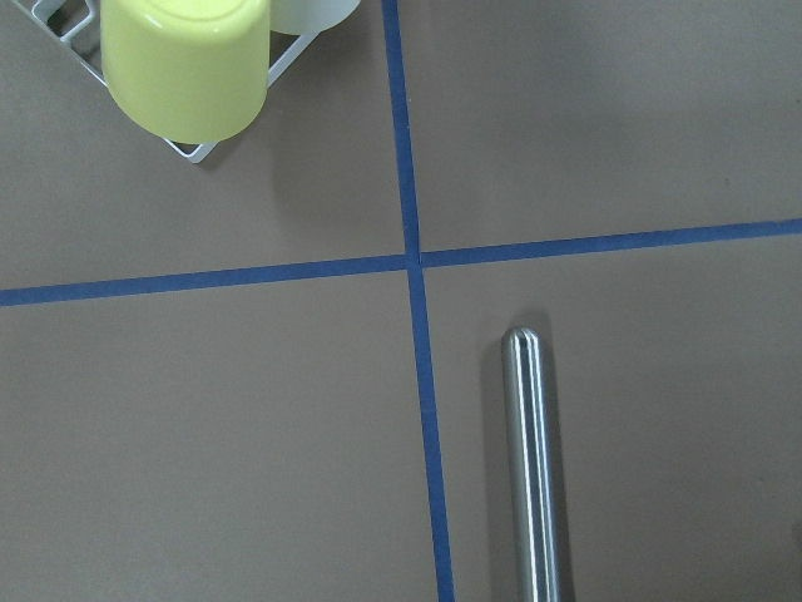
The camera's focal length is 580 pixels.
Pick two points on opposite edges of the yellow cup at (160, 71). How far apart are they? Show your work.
True span ≈ 7.1 cm
Edge pixels: (103, 71), (266, 71)
Span in pixels = 266 - 103 = 163 px
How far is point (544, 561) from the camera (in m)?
0.35
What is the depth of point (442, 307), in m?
0.36
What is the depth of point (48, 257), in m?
0.35
